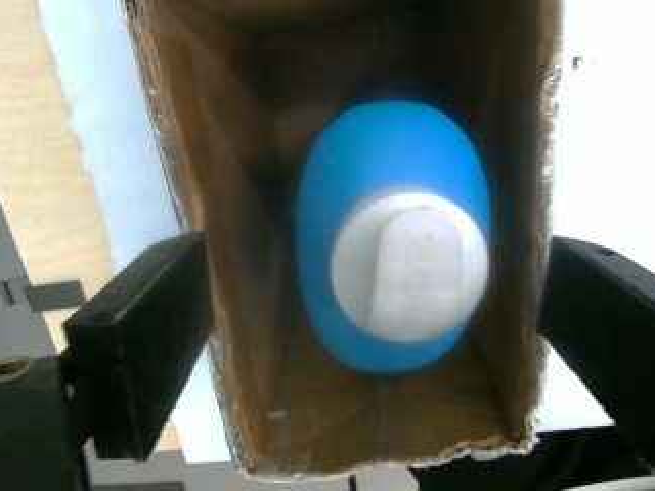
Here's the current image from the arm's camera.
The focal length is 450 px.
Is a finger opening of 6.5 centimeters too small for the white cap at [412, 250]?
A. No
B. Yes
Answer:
A. No
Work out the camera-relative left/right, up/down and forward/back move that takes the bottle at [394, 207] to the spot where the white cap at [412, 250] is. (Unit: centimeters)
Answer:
0.4 centimeters right, 0.8 centimeters down, 0.1 centimeters forward
